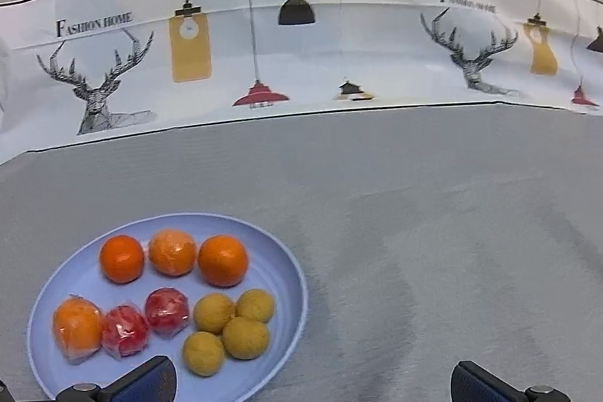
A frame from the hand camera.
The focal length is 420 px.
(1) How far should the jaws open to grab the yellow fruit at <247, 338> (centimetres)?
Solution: Approximately 2.8 cm.
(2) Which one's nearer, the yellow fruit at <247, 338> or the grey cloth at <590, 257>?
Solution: Should be the yellow fruit.
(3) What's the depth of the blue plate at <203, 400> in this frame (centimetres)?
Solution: Estimated at 23.5 cm.
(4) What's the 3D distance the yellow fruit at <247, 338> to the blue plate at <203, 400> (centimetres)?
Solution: Approximately 4.6 cm.
